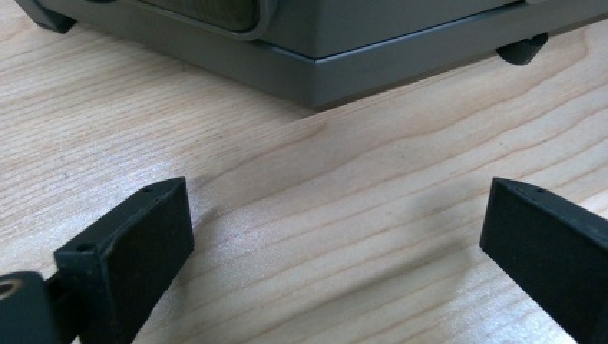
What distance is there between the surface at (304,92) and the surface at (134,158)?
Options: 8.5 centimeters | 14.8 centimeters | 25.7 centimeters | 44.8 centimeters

8.5 centimeters

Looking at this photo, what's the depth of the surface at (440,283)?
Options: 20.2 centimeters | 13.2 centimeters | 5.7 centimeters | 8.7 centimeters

13.2 centimeters

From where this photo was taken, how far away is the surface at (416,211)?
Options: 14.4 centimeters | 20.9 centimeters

14.4 centimeters

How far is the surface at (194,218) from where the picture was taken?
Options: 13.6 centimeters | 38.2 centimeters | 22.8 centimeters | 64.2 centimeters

13.6 centimeters

